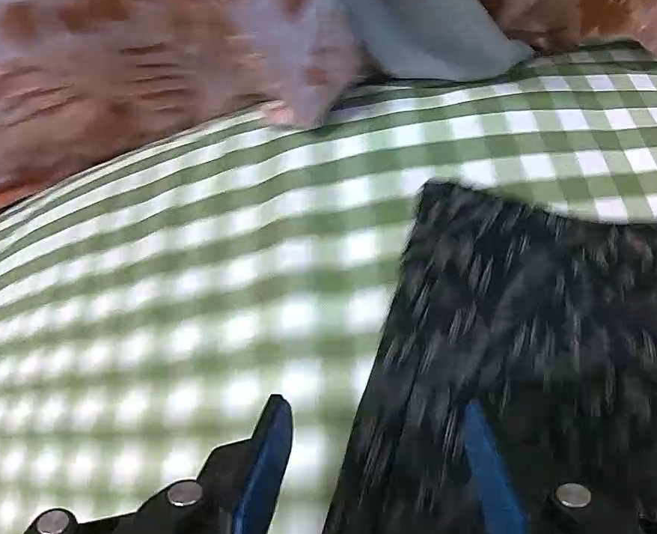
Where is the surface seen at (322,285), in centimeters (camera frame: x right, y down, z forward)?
(-0.3, 0.7, 18.2)

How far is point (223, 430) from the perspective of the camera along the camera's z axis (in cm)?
16.3

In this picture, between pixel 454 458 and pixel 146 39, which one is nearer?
pixel 454 458

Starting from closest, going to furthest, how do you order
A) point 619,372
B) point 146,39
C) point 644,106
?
1. point 619,372
2. point 644,106
3. point 146,39

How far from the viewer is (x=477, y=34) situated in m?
0.197

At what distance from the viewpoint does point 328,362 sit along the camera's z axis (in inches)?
6.54

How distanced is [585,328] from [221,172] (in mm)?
183

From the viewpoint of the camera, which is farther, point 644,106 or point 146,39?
point 146,39

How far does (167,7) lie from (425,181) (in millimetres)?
189

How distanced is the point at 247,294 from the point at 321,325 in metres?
0.037

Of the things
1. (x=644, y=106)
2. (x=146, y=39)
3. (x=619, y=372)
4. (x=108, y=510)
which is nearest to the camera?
(x=619, y=372)

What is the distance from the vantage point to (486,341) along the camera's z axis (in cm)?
15.1

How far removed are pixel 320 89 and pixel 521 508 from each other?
20.1 cm

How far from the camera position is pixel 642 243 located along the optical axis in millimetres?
150

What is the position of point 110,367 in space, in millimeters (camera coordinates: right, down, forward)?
(-102, 45, 194)

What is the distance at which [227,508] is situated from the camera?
0.237ft

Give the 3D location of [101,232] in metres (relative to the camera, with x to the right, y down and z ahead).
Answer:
(-0.130, -0.021, 0.241)

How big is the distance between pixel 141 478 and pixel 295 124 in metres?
0.179

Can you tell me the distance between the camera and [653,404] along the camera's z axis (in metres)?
0.118

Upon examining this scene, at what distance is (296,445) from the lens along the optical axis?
0.153m

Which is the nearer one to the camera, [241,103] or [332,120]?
[332,120]

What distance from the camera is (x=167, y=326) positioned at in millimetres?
195

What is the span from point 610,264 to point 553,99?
0.308 feet
